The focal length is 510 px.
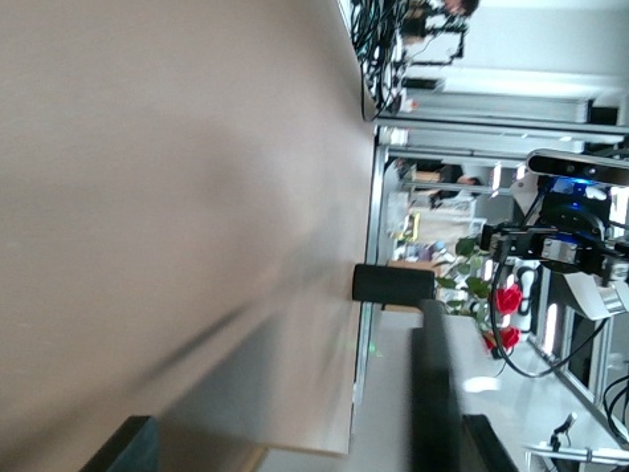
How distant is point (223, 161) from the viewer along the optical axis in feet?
1.12

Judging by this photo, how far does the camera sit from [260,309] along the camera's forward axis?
1.551ft

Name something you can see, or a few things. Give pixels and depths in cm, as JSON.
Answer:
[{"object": "handle", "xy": [435, 411], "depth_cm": 28.6}]

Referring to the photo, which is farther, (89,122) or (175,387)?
(175,387)

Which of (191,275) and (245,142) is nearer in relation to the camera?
(191,275)

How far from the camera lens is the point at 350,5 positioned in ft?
2.81

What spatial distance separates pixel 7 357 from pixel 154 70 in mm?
139

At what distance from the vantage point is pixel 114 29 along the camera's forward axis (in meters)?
0.21

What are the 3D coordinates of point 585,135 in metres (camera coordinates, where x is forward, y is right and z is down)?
(1.350, 0.740, -0.273)

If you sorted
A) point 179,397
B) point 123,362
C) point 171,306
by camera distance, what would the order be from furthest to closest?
point 179,397, point 171,306, point 123,362

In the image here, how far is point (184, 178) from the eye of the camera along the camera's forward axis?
0.29m

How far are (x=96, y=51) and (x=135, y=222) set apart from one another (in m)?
0.08

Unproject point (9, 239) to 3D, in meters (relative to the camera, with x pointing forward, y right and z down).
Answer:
(0.164, -0.095, 0.001)

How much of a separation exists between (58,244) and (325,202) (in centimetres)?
58.2

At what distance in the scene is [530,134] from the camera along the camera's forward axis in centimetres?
138.8

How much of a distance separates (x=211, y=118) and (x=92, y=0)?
0.416 ft

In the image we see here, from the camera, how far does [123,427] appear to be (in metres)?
0.14

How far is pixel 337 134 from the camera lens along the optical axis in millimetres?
800
